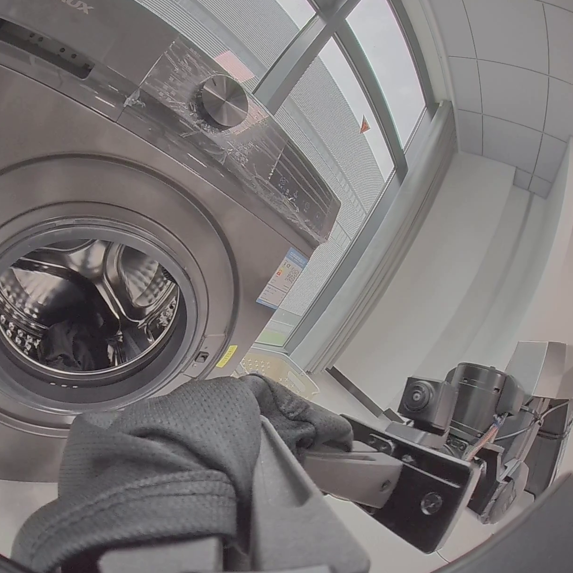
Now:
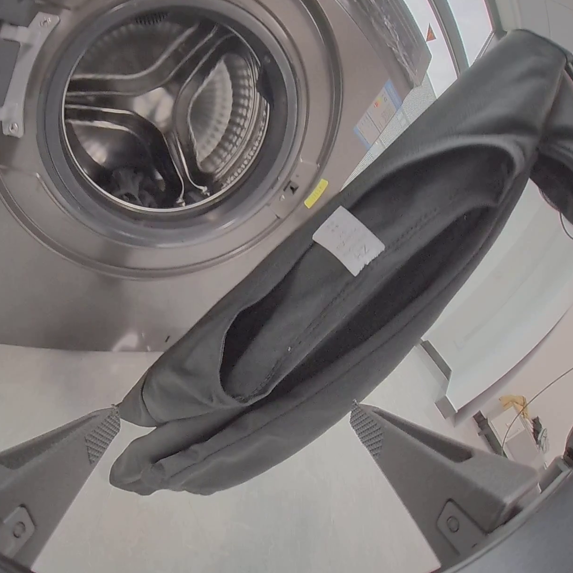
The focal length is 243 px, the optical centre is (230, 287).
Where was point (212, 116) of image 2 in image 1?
[140, 262]
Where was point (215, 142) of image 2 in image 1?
[145, 284]
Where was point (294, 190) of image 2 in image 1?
[205, 357]
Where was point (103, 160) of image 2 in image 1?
[47, 299]
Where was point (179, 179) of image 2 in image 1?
[115, 317]
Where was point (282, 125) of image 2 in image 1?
[184, 315]
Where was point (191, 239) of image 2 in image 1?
[114, 406]
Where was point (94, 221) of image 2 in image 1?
[29, 401]
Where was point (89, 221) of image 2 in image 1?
[25, 401]
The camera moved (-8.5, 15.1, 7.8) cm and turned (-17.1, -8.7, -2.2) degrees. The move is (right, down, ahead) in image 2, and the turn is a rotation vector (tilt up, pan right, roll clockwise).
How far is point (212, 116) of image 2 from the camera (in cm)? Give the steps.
In image 1: (140, 262)
Lens distortion: too large to triangulate
Depth by eye ≈ 50.4 cm
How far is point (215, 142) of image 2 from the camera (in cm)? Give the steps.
In image 1: (145, 284)
Lens distortion: too large to triangulate
Depth by eye ≈ 56.1 cm
